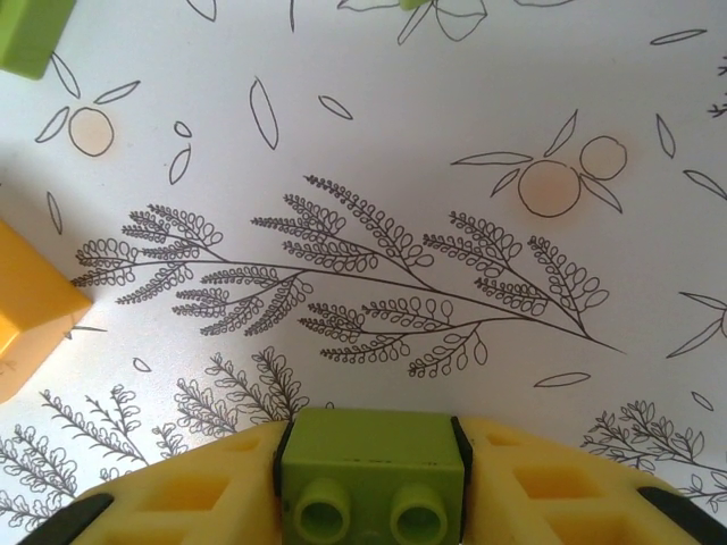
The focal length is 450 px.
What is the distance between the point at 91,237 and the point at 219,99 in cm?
3.9

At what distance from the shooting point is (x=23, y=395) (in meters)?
0.098

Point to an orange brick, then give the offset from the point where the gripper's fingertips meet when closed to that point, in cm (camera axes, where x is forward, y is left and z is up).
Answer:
(28, 319), offset (-1.6, 6.1, 2.7)

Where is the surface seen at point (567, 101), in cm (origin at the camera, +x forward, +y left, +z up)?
(8.1, -3.7, 3.1)

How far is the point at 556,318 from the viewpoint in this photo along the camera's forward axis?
0.088 metres

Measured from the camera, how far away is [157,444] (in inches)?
3.87

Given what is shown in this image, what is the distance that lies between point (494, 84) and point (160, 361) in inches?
3.44

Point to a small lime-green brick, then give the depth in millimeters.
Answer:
(369,466), 75 millimeters

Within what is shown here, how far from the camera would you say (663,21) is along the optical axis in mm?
77

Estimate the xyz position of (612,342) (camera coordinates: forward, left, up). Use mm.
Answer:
(88, -49, -14)

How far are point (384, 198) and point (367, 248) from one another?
0.010m

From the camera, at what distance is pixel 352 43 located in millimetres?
81

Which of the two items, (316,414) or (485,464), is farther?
(316,414)

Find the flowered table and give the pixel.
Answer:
(454,170)

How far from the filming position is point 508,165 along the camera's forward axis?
83mm

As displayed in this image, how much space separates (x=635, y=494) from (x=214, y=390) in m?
0.078

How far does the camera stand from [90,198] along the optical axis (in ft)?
0.293

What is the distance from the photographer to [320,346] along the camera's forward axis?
0.301 feet
